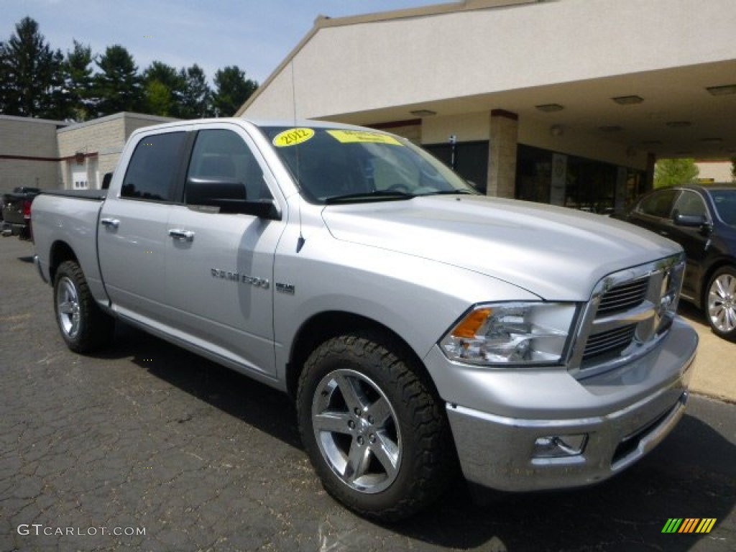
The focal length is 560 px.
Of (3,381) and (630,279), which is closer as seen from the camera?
(630,279)

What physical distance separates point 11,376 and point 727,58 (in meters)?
10.2

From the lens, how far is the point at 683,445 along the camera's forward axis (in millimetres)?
3467

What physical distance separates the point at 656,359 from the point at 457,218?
110cm

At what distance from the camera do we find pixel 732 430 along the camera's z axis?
3738 mm

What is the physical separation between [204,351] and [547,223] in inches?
85.3

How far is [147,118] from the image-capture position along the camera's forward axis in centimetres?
2375

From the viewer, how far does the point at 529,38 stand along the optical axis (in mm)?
10602

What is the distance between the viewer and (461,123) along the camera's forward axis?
14.1 meters

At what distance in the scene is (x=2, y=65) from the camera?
65312 mm

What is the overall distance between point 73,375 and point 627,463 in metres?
4.08

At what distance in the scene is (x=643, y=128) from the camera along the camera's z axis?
15.6m

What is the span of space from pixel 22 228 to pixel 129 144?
28.0 ft

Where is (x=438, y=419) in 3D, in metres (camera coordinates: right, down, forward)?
(0.28, 0.58, 2.24)

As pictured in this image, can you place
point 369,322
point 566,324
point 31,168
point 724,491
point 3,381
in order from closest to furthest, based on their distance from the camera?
1. point 566,324
2. point 369,322
3. point 724,491
4. point 3,381
5. point 31,168

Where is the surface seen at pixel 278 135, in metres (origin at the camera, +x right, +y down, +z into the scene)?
(-0.54, -0.84, 3.34)

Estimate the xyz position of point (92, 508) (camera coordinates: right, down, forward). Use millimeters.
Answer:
(-1335, 1126, 2691)

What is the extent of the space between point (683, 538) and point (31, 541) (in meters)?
2.92

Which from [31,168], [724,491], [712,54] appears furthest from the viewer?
[31,168]

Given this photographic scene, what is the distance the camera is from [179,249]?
351 cm

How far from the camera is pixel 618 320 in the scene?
2.29 m

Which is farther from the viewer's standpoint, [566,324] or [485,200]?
[485,200]

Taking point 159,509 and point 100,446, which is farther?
point 100,446
